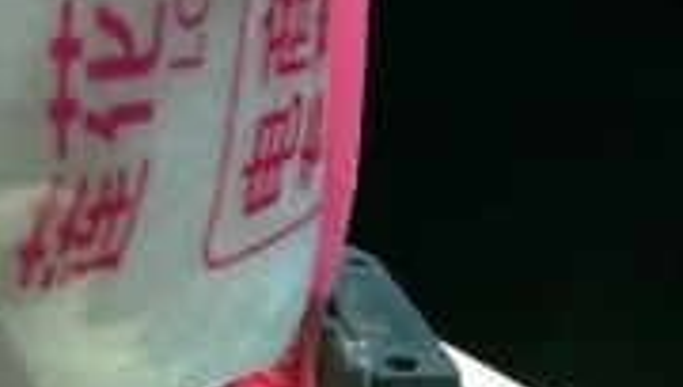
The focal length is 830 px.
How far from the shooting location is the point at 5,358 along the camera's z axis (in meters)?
0.059

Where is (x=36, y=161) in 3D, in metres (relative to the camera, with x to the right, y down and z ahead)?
(-0.020, -0.002, 0.053)

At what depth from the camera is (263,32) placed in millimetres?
64

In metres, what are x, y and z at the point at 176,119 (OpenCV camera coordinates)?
(-0.012, -0.006, 0.061)

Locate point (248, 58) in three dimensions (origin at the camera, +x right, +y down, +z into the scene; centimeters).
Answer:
(-0.7, -1.0, 6.4)

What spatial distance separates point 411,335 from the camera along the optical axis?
83mm

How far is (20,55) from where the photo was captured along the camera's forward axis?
4.9 centimetres

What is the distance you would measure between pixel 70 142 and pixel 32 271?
0.40 inches

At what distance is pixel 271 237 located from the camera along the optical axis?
7.4cm

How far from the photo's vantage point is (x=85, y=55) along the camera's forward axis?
2.06 inches

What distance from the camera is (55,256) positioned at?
58 millimetres

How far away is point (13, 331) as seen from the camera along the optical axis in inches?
2.29

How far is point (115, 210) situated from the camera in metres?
0.060
